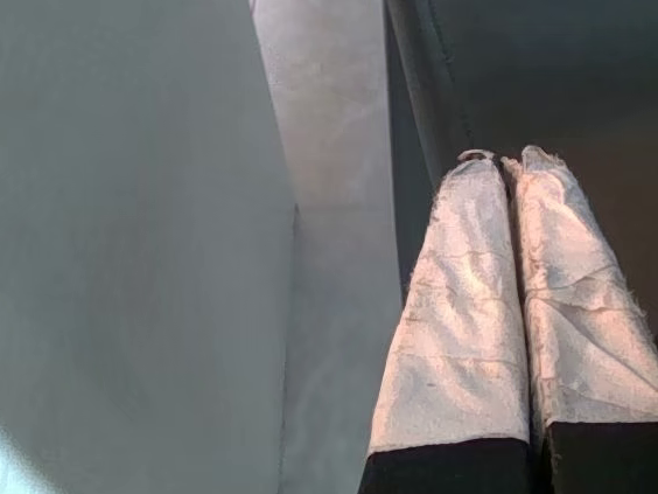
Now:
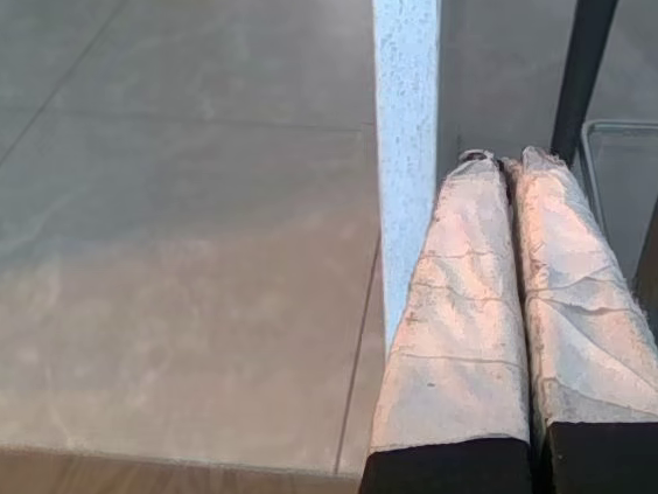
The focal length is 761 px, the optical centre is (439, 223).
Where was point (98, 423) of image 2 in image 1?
out of view
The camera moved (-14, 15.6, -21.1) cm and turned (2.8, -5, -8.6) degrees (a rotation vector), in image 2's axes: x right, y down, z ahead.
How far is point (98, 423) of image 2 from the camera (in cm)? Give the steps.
Same point in image 1: out of view, so can't triangulate
Depth by eye ≈ 87.7 cm
